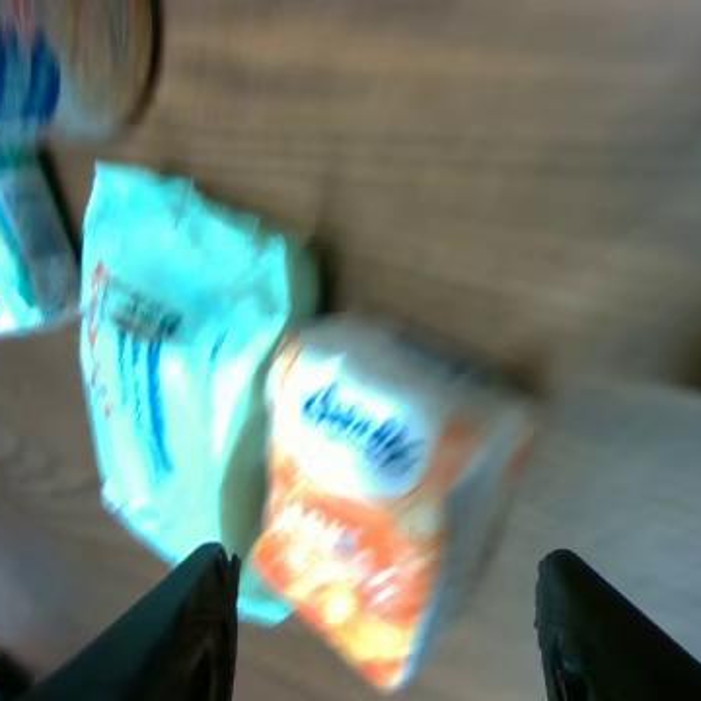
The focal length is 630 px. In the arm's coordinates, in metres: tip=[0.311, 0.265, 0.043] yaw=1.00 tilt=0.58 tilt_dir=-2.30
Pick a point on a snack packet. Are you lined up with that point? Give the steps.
Snack packet: pixel (398, 431)
Going straight down, the gripper lands at: (532, 446)
Gap right in the image ~ -0.016 m
Gap up in the image ~ 0.011 m
Image right, in the arm's axes = (cos(yaw), sin(yaw)) = (cos(1.00), sin(1.00)) = (0.540, 0.841)
Image up, in the arm's axes = (-sin(yaw), cos(yaw)) = (-0.841, 0.540)
Move = gap right * image right + gap up * image up = -0.016 * (0.540, 0.841) + 0.011 * (-0.841, 0.540) = (-0.018, -0.008) m
New position = tip + move = (0.311, 0.265) + (-0.018, -0.008) = (0.293, 0.257) m
Distance to move = sqrt((-0.018)**2 + (-0.008)**2) = 0.01970 m
Lined up (within 0.02 m)? 0.01970 < 0.02, so yes
